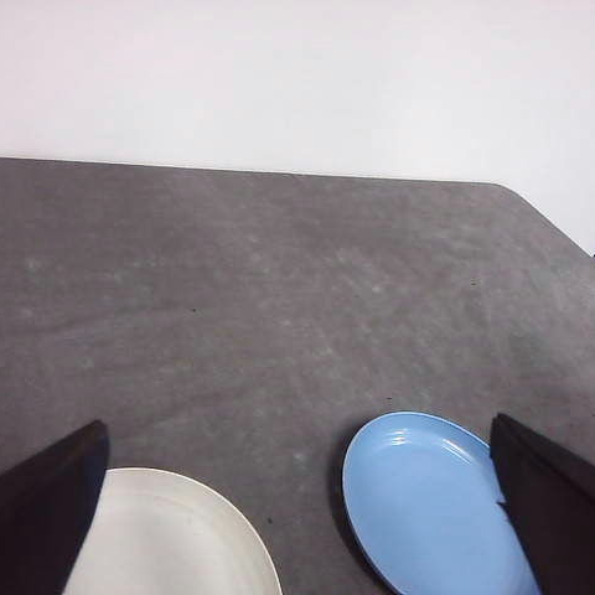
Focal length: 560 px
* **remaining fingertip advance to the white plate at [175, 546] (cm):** 22.3
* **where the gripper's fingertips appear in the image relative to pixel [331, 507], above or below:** above
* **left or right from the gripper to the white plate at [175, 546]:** left
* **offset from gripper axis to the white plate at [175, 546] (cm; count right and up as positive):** -9.5, -24.8
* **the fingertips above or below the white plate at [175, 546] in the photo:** above
